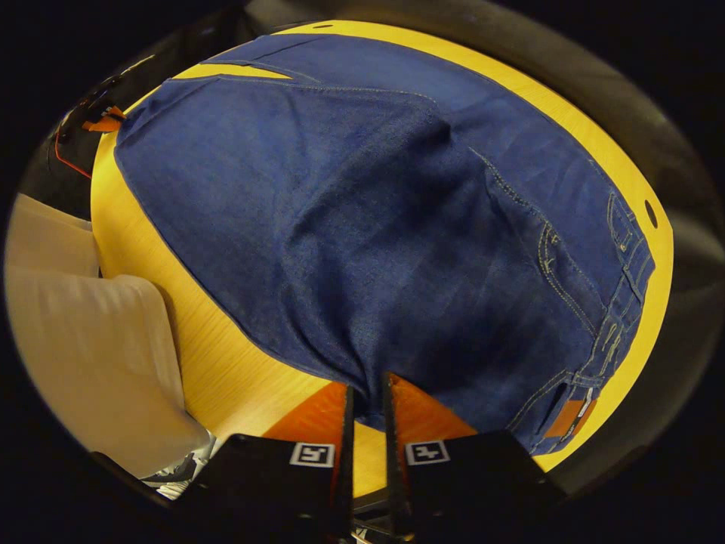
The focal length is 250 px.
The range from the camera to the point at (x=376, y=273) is 16cm.
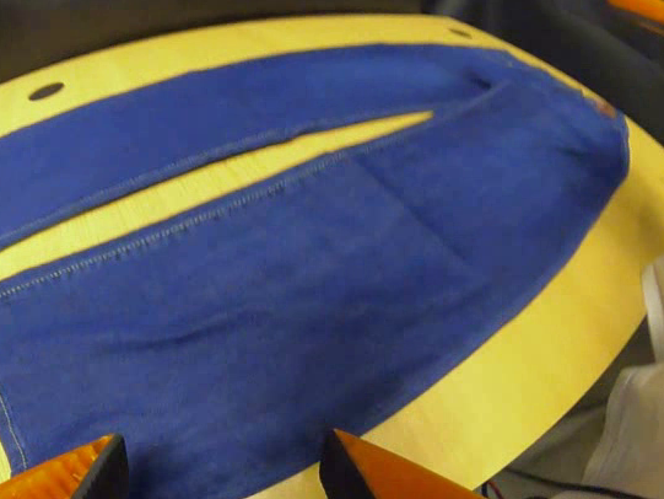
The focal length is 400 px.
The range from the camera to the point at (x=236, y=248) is 23cm.
